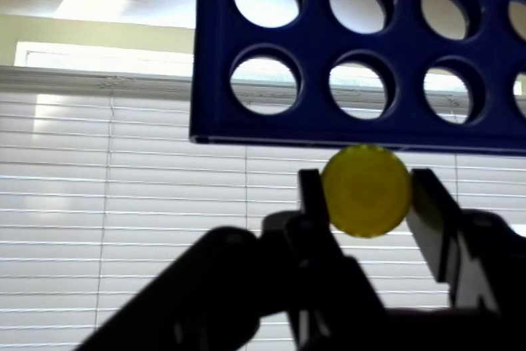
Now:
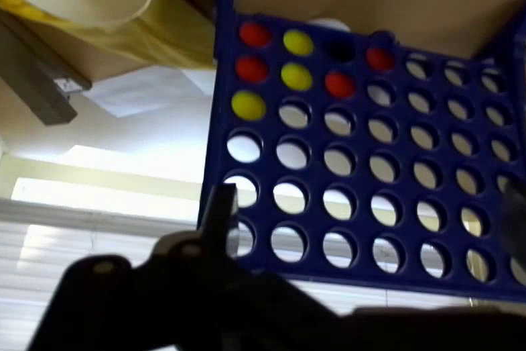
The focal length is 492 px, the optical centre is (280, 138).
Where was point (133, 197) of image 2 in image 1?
[151, 56]
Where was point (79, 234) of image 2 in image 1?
[95, 101]
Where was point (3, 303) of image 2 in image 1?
[24, 180]
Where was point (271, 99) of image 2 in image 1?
out of view
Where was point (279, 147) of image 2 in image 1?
out of view
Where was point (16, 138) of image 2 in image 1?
out of view
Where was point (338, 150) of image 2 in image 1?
out of view
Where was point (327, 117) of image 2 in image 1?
out of view
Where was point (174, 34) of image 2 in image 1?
out of view
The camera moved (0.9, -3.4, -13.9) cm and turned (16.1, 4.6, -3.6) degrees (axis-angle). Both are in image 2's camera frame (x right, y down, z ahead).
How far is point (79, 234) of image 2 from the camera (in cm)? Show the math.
In image 1: (95, 101)
Lens distortion: small
Corrected for the turn = (95, 101) rotated by (-16.1, -4.6, 3.6) degrees = (43, 228)
Disparity in x = 43 − 79 = -36 px
Pixels from centre = 43 − 280 = -237 px
Depth = (focal length × move right − pixels from centre × move ahead) ÷ disparity = (492 × 0.9 − (-237) × (-13.9)) ÷ (-36) = (442.8 − 3294.3) ÷ (-36) = -2851.5 ÷ (-36) = 79.2 cm
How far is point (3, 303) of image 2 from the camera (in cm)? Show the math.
In image 1: (24, 180)
Lens distortion: small
Corrected for the turn = (24, 180) rotated by (-16.1, -4.6, 3.6) degrees = (-54, 312)
Disparity in x = -54 − 3 = -57 px
Pixels from centre = -54 − 280 = -334 px
Depth = (focal length × move right − pixels from centre × move ahead) ÷ disparity = (492 × 0.9 − (-334) × (-13.9)) ÷ (-57) = (442.8 − 4642.6) ÷ (-57) = -4199.8 ÷ (-57) = 73.7 cm
